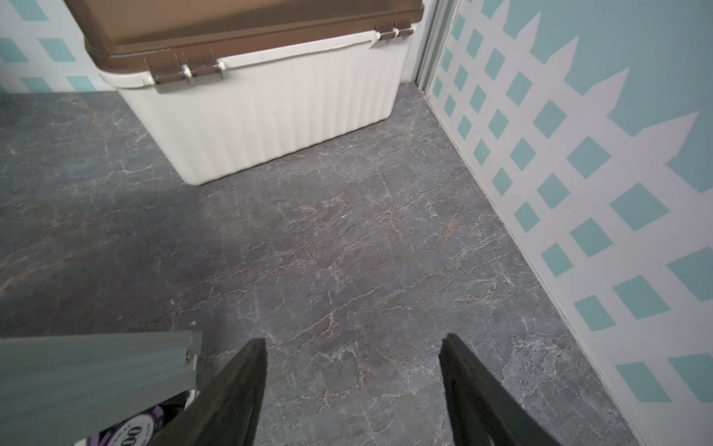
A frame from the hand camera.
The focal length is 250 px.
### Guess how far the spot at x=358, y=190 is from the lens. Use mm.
Around 325 millimeters.

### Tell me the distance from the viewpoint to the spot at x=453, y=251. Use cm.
28.7 centimeters or so.

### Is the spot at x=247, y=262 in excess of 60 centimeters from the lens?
no

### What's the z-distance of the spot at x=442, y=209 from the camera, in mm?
The spot at x=442, y=209 sits about 319 millimeters away.

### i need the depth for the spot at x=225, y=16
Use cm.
21.0 centimeters from the camera.

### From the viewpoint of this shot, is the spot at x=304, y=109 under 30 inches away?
yes

